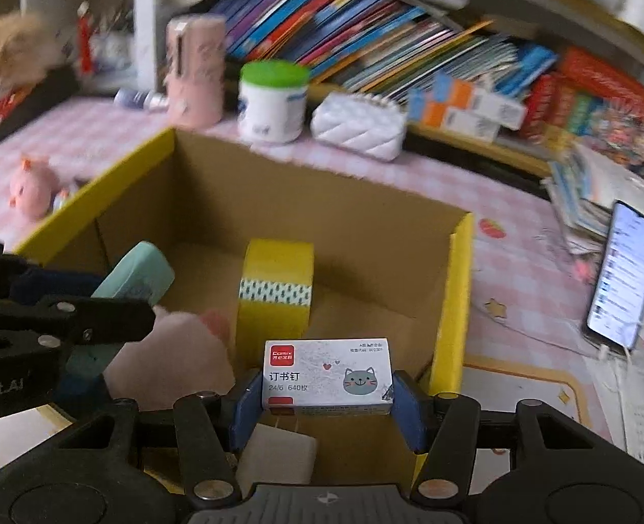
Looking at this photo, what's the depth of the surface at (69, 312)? 10.9 centimeters
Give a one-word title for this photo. Packing
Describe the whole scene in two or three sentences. A black gripper holds a small white box with a grey cat face on it over an open cardboard box with yellow edges, which contains a yellow roll of tape and other small items. The cardboard box sits on a desk with a pink and white checked cover. Around it are a row of books, a pink bottle, a white tub with a green lid and a phone with its screen on.
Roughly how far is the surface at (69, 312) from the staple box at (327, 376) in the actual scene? 9.5 centimeters
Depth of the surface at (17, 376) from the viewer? 7.2 centimeters
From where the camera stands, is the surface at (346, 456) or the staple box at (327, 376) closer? The staple box at (327, 376)
